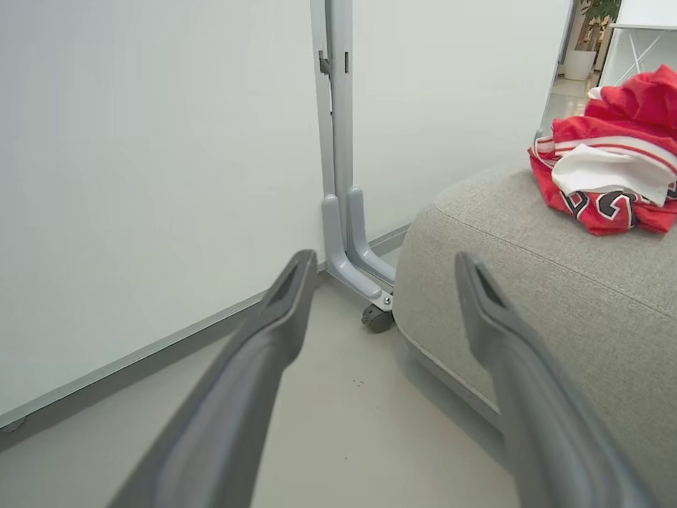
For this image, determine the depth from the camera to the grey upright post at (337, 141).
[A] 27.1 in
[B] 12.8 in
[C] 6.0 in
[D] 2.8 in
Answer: A
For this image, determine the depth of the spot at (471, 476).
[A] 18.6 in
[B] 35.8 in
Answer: A
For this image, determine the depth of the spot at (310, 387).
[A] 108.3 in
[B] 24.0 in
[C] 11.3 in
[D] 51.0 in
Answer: B
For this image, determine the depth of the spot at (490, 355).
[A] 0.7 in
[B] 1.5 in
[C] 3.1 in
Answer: C
